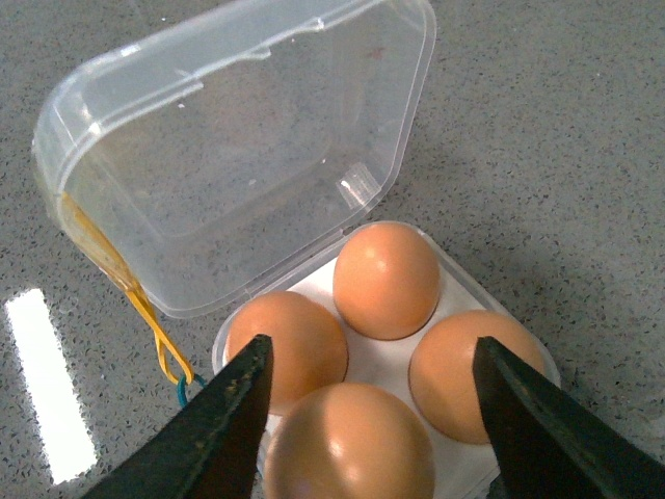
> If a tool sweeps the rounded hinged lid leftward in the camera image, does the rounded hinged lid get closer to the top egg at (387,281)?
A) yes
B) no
B
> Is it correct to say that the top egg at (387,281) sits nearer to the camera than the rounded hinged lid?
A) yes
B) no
A
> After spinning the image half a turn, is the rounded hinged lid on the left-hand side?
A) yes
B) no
B
